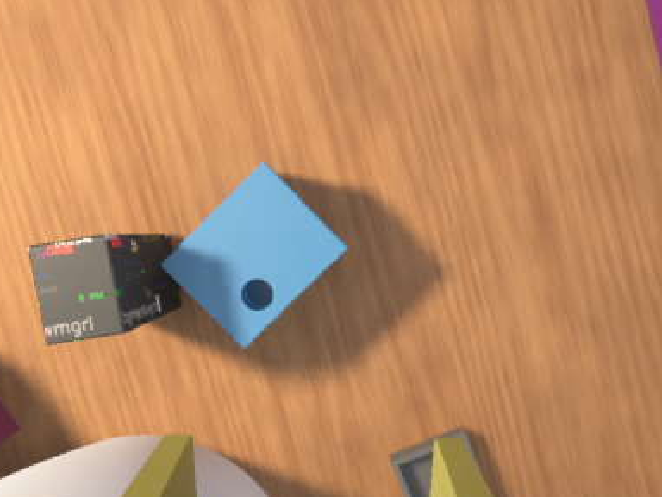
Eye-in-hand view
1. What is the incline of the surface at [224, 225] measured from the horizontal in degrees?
0
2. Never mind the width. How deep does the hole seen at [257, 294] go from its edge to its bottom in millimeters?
18
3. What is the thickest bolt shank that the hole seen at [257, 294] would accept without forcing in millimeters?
14
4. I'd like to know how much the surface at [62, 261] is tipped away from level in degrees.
0
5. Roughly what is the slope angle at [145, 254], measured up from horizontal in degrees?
90
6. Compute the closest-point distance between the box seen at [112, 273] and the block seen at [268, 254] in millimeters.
6
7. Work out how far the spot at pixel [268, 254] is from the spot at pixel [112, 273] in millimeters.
66
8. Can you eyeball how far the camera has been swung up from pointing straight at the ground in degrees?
2
